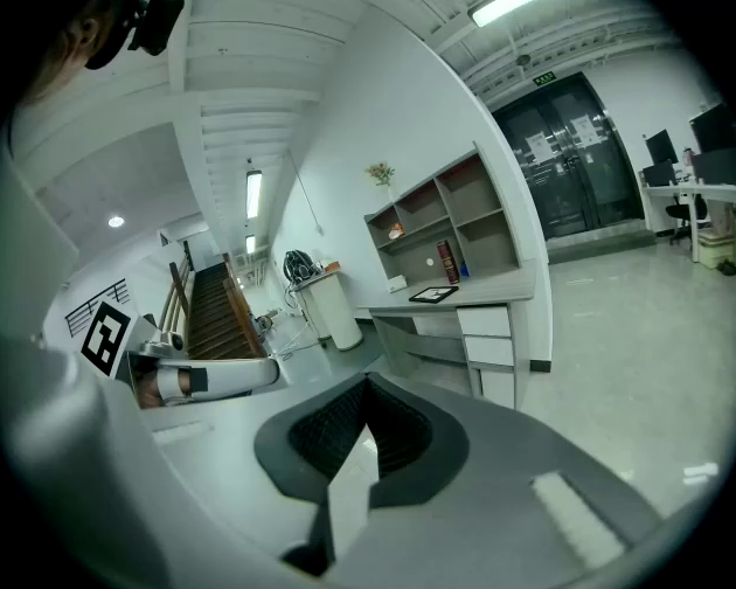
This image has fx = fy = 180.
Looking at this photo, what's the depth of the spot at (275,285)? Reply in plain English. The spot at (275,285) is at a depth of 441.6 centimeters.
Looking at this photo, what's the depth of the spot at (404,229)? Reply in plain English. The spot at (404,229) is at a depth of 105.0 centimeters.
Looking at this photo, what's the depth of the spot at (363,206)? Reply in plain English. The spot at (363,206) is at a depth of 138.8 centimeters.
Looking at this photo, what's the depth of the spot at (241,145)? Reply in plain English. The spot at (241,145) is at a depth of 144.8 centimeters.
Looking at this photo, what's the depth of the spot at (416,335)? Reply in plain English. The spot at (416,335) is at a depth of 132.8 centimeters.
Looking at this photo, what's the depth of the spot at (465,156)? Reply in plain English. The spot at (465,156) is at a depth of 60.8 centimeters.
